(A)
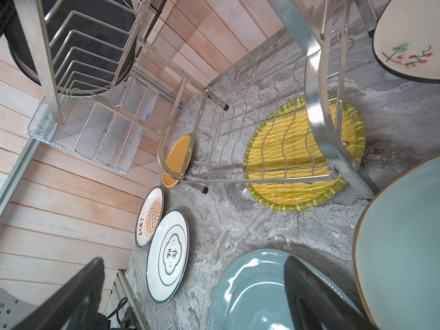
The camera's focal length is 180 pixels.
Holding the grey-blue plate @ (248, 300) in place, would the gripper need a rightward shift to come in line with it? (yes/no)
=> yes
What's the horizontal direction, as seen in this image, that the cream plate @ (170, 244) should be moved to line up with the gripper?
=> right
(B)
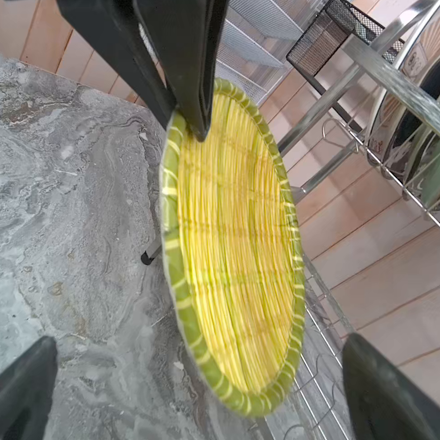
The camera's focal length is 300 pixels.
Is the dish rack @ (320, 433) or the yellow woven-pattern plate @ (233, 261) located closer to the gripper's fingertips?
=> the yellow woven-pattern plate
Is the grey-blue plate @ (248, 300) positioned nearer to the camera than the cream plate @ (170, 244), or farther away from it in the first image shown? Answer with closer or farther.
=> closer
